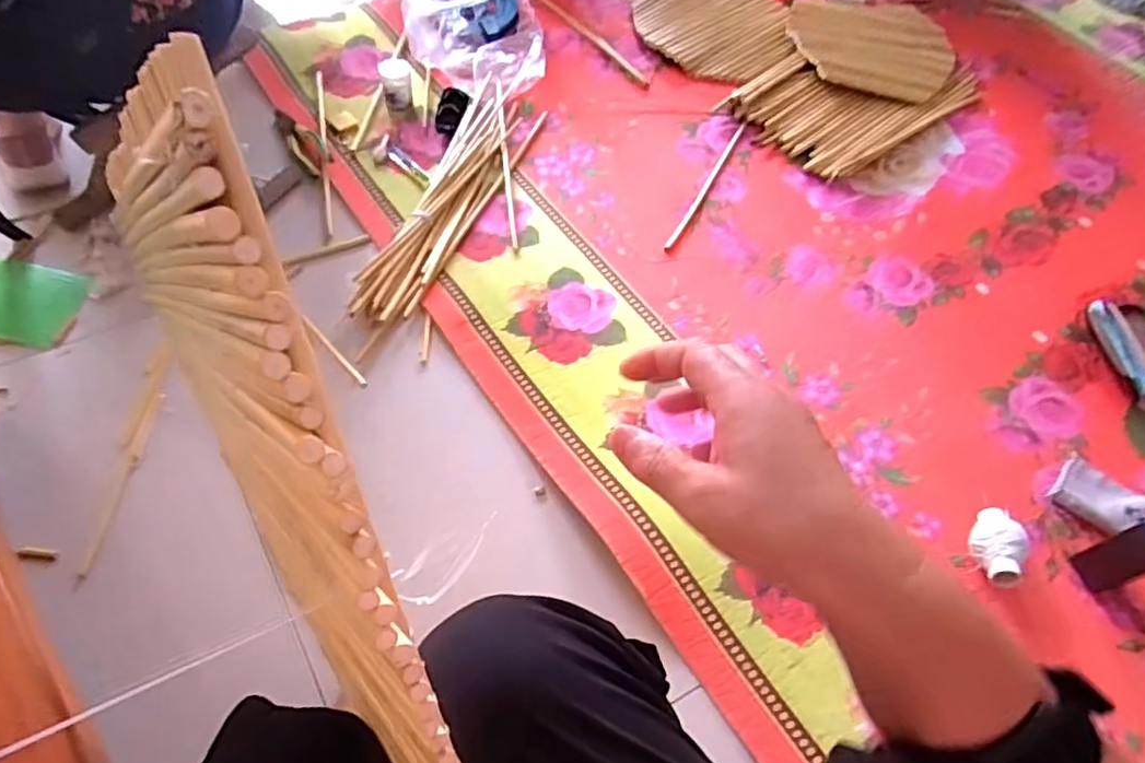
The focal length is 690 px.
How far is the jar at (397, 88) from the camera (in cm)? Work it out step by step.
Opposite edges: (393, 56), (402, 113)
Real span ≈ 10.1 cm
Span in the image = √((402 − 393)² + (113 − 56)²) = 58 px
Depth = focal length × real span ÷ span in the image = 690 × 10.1 ÷ 58 = 120.2 cm
